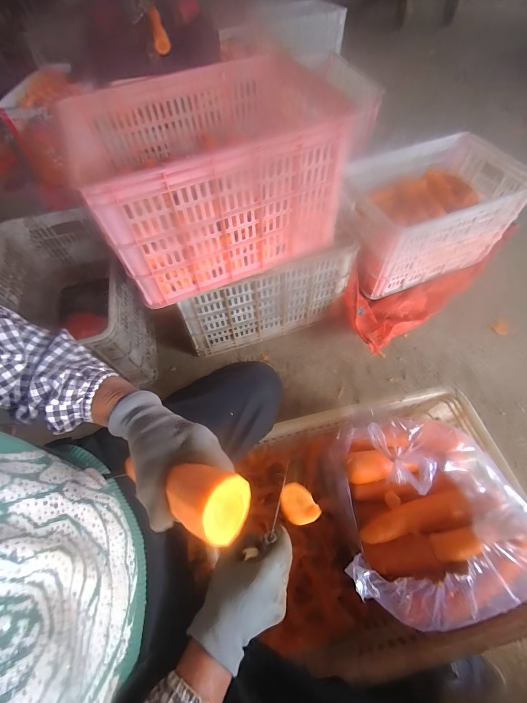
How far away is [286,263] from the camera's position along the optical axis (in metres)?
0.704

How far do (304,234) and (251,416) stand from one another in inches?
17.07

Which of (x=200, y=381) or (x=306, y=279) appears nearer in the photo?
(x=200, y=381)

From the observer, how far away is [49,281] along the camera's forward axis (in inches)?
37.64

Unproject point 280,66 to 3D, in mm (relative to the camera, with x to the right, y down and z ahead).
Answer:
(37, -618, 634)

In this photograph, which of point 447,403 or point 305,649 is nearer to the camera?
point 305,649

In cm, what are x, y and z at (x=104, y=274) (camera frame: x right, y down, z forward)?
(-54.4, -26.3, 99.7)

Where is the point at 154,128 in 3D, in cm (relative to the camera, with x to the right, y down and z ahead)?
(-24.9, -51.0, 66.8)

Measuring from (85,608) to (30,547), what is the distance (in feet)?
0.263

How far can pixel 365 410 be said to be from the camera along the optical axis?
1.729 feet

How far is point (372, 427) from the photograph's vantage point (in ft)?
1.557

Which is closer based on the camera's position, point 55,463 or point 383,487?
point 55,463

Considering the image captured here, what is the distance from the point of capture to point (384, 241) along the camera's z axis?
82.8 cm

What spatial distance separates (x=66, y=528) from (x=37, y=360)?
0.524ft

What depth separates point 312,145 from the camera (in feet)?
1.646

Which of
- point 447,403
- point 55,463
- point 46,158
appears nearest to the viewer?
point 55,463

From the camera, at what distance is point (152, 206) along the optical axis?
466 mm

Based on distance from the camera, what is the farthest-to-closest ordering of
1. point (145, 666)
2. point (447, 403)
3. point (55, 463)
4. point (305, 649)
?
point (447, 403) > point (305, 649) > point (145, 666) > point (55, 463)

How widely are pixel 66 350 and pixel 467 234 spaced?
1023 millimetres

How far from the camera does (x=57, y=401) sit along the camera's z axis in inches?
11.00

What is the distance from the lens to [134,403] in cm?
28.8

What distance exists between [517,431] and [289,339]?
2.121 feet

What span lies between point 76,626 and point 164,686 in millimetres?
123
